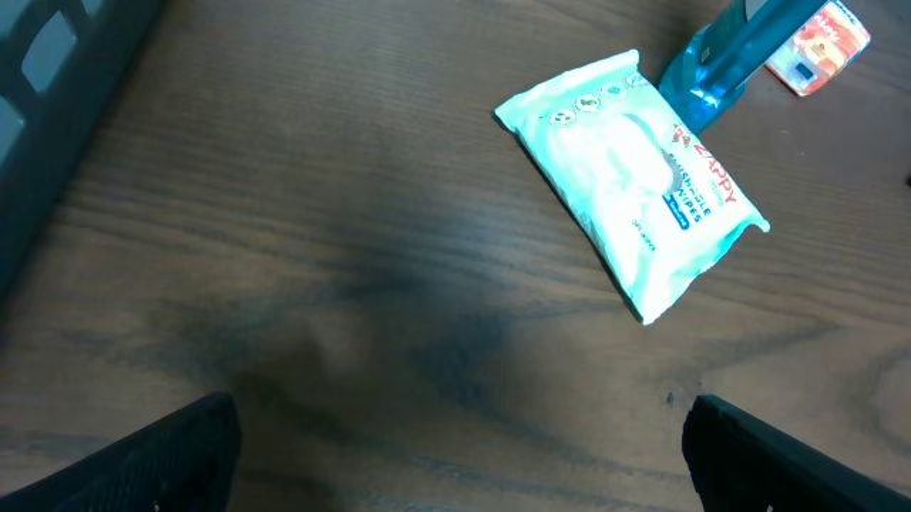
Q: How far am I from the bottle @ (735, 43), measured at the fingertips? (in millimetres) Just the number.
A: 234
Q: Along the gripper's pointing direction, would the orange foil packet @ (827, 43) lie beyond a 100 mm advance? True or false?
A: True.
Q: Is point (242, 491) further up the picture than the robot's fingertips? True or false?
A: False.
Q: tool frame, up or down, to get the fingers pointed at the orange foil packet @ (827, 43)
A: up
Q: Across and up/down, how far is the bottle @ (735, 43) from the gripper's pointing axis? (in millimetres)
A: 136 right, then 68 up
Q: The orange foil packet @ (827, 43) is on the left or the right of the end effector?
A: right
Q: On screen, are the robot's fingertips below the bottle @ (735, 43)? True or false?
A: True.
